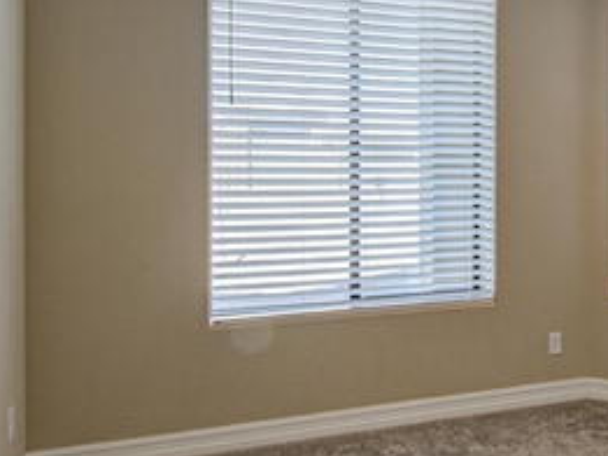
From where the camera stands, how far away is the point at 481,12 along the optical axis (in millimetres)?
3635

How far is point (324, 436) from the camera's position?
11.9 feet

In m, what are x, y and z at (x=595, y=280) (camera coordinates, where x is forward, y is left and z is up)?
(3.88, -1.61, -0.30)

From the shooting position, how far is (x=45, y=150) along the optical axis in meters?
3.27

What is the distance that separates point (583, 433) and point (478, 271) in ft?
3.08

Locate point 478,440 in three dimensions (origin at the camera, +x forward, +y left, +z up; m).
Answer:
(3.47, -0.83, -0.99)

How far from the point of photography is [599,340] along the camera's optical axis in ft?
12.8

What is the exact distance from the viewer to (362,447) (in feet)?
11.4

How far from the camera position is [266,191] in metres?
3.48

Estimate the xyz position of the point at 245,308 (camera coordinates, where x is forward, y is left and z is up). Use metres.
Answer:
(3.52, 0.24, -0.35)

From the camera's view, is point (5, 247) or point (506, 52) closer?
point (5, 247)

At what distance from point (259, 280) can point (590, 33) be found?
219 centimetres

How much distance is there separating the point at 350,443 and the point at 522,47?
2.15 metres

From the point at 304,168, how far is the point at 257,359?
89cm

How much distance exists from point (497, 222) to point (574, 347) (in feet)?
2.79

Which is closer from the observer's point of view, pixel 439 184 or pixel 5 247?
pixel 5 247

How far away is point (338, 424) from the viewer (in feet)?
12.0

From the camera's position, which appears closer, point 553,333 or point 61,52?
point 61,52

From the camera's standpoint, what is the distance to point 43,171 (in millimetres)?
3274

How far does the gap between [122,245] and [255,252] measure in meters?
0.56

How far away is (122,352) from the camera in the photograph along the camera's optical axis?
135 inches
